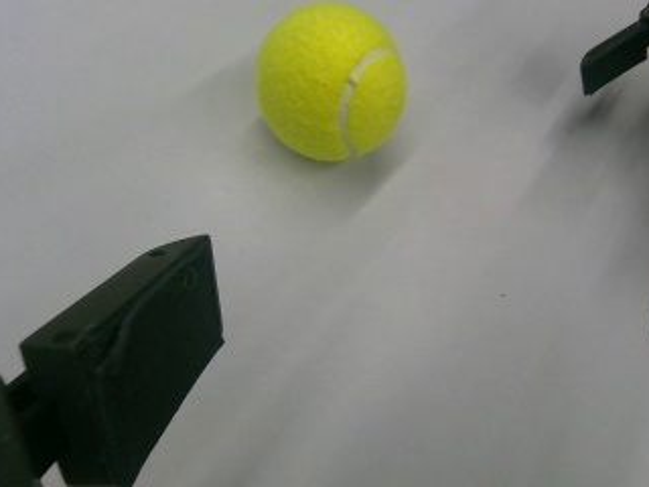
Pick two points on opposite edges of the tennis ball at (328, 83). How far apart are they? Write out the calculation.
Real size ≈ 6.1 cm
Edges: (256, 83), (404, 83)
Apparent size = 404 − 256 = 148 px
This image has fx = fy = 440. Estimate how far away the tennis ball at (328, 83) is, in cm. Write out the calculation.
Depth = focal length × real size ÷ apparent size = 440 × 6.1 ÷ 148 = 18.1 cm
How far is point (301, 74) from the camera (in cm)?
16.8
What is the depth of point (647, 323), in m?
0.233
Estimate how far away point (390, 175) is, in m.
0.229
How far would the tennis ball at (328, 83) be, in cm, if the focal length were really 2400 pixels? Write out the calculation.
Depth = focal length × real size ÷ apparent size = 2400 × 6.1 ÷ 148 = 98.9 cm
